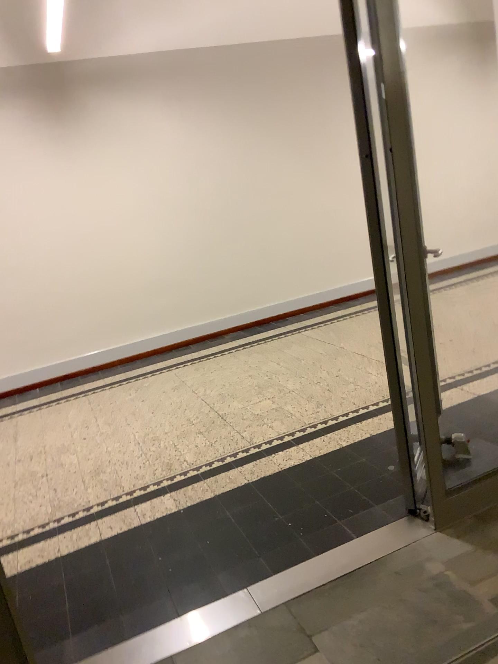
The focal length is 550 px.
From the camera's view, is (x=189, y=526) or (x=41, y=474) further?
(x=41, y=474)

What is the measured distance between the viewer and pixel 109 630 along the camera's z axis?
2109mm

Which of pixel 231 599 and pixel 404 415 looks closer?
pixel 231 599

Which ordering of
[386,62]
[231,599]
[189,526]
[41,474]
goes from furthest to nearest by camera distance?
1. [41,474]
2. [189,526]
3. [231,599]
4. [386,62]

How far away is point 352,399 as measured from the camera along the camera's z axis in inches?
150

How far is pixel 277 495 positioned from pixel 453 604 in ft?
3.46

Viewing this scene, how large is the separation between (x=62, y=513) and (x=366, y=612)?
1.83 meters

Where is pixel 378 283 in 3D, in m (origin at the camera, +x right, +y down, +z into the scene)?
(0.52, -0.17, 2.20)

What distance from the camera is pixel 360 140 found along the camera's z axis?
209 centimetres

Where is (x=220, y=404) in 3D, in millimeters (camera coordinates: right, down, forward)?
(-207, 604, 4168)

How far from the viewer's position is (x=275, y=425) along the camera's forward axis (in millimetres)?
3631

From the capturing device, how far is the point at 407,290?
2092 millimetres

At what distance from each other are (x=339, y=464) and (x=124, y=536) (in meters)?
1.17

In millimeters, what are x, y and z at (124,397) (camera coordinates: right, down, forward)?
(-1078, 631, 4820)

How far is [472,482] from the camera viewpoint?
2529 mm

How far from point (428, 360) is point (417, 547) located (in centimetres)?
75

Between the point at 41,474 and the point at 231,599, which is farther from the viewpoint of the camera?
the point at 41,474

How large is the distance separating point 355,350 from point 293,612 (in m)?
2.97

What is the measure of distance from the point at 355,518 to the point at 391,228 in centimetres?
130

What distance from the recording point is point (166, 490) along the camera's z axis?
121 inches

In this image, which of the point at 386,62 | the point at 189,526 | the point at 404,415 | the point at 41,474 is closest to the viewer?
the point at 386,62

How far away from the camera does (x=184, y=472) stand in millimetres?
3242

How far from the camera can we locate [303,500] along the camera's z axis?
2.70 metres
